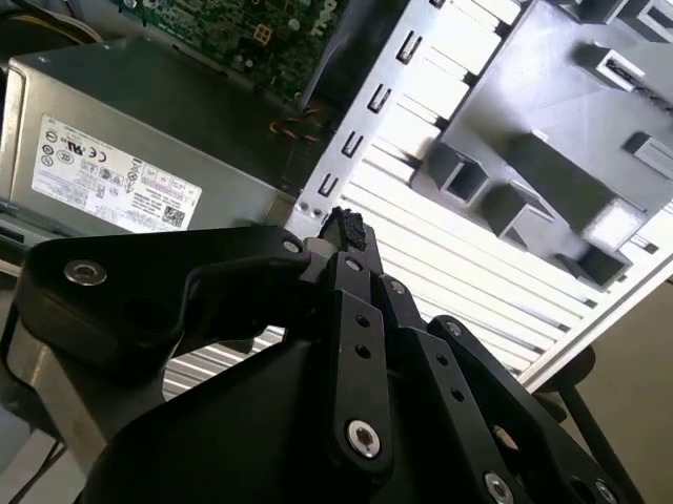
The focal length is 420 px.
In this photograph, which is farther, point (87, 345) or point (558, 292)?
point (558, 292)

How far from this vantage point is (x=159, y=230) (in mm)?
225

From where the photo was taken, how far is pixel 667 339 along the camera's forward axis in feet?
5.165

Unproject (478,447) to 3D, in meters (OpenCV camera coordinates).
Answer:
(0.024, 0.034, 0.070)

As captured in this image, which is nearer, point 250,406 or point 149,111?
point 250,406

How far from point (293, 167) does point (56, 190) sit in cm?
12.4

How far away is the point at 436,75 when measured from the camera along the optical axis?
0.325 meters

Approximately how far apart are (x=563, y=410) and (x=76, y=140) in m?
2.030

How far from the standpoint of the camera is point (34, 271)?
0.065m

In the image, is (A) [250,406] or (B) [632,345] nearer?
(A) [250,406]

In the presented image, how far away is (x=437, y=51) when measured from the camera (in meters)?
0.317

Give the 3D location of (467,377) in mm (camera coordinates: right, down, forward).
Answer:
(33, 32, 104)

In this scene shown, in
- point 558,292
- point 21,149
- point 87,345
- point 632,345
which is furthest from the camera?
point 632,345

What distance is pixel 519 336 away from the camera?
0.470 metres

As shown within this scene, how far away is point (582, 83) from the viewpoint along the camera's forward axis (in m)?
0.321

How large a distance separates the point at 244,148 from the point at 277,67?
117mm

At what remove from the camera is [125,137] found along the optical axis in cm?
19.7

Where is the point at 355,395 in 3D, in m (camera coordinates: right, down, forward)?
(0.003, 0.024, 0.070)

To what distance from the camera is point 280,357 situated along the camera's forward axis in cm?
8.1

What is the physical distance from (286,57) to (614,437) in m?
2.300

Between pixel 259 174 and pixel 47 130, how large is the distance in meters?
0.101

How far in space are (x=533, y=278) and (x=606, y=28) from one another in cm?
22.9

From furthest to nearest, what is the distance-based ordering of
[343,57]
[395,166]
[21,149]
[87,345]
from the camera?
[395,166]
[21,149]
[343,57]
[87,345]
